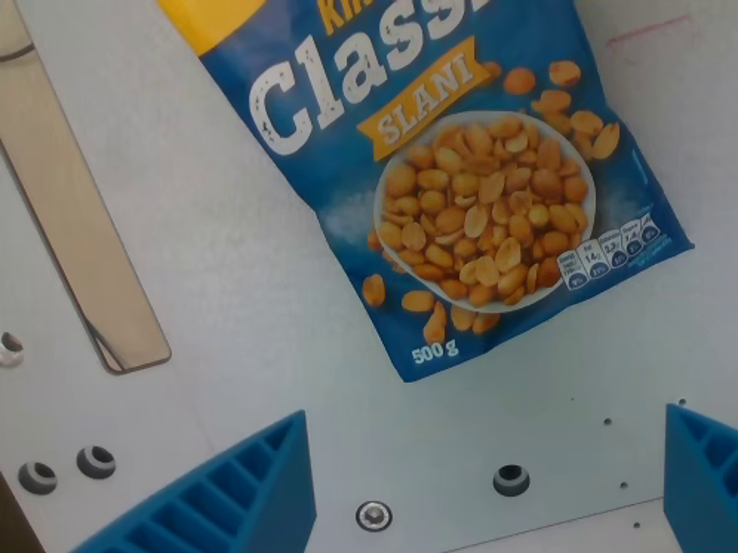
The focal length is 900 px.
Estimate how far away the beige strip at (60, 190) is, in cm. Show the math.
Real size ~ 3.0 cm
Edge pixels: (28, 205), (92, 177)
Size in pixels = sqrt((92 - 28)**2 + (205 - 177)**2) = 70 px
Depth = focal length * real size / size in pixels = 900 * 3.0 / 70 = 38.6 cm
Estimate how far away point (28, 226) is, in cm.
38.4
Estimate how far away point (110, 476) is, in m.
0.437
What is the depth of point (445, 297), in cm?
38.7
